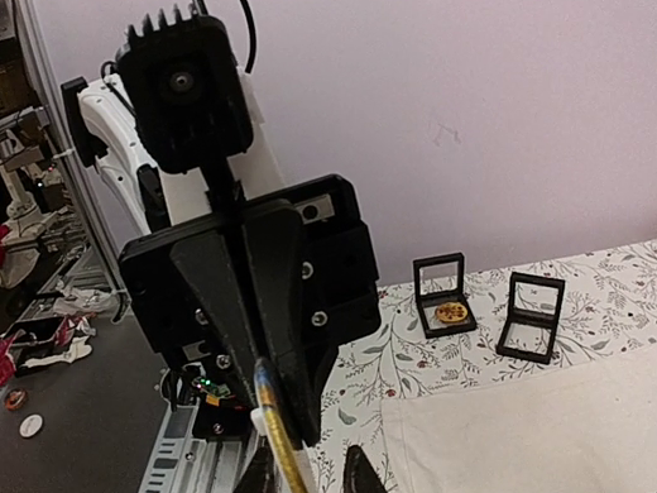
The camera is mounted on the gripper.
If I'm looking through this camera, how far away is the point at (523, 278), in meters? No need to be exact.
Roughly 0.48 m.
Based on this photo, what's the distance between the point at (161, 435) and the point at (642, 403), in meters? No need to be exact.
0.56 m
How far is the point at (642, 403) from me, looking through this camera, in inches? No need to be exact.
I'd estimate 15 in.
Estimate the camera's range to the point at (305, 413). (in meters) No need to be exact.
0.10 m from the camera.
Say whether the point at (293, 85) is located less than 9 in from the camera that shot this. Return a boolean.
false
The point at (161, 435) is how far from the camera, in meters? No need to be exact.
I'd estimate 0.46 m.
